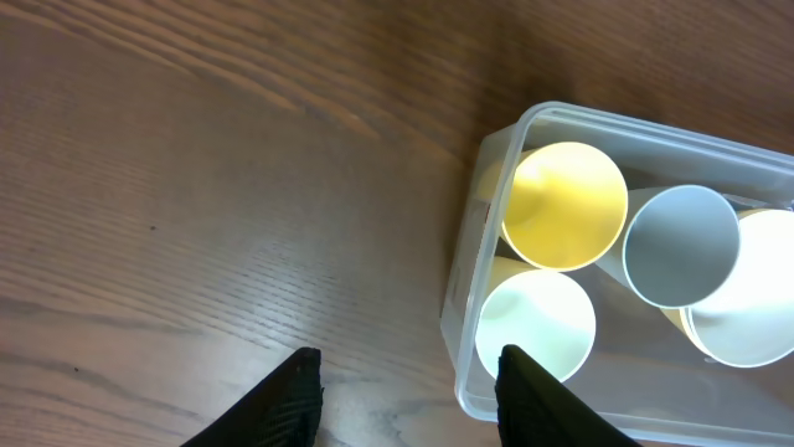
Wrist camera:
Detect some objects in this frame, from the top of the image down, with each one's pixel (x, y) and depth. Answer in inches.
- yellow cup: [567, 206], 11.1 in
- gray cup: [676, 246], 10.9 in
- white cup: [544, 313], 9.8 in
- white cup: [748, 322], 12.9 in
- gray plastic bin: [640, 374], 14.1 in

